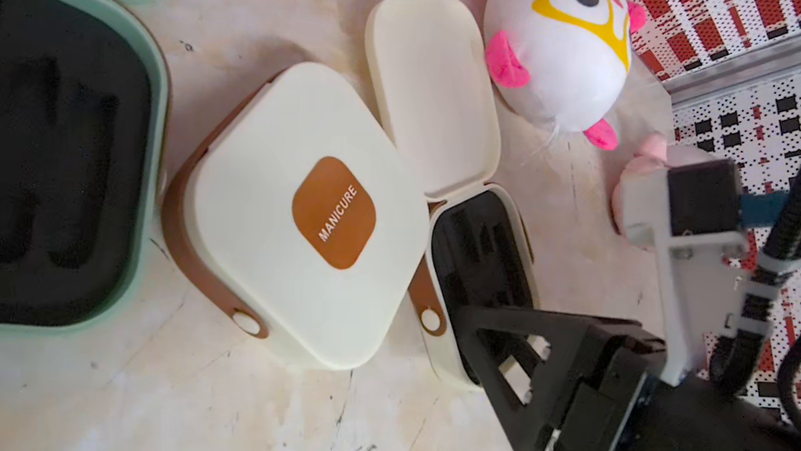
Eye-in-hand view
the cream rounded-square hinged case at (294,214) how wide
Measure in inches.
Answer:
roughly 4.1 inches
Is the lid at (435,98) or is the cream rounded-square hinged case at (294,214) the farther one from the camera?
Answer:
the lid
